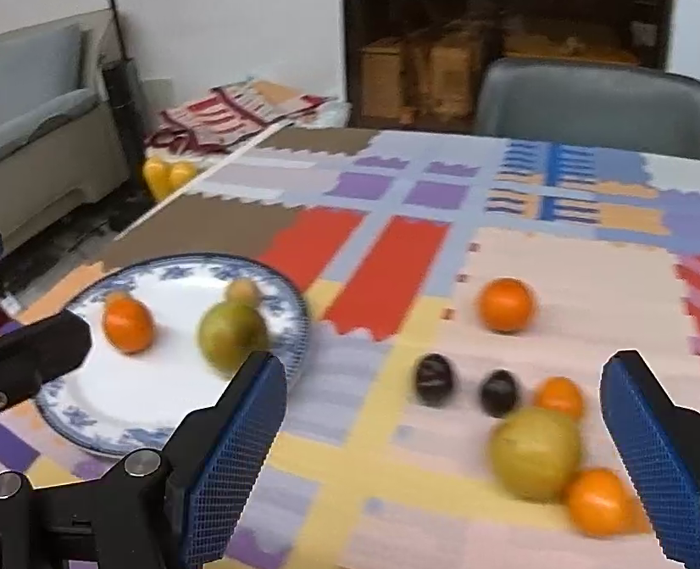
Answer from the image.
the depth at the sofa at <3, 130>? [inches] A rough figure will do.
Approximately 59 inches
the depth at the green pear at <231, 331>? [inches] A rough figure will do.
Approximately 12 inches
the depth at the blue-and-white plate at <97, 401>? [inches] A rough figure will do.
Approximately 13 inches
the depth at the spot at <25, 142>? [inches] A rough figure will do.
Approximately 63 inches
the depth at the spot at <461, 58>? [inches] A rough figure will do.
Approximately 51 inches
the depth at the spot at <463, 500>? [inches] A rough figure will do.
Approximately 10 inches
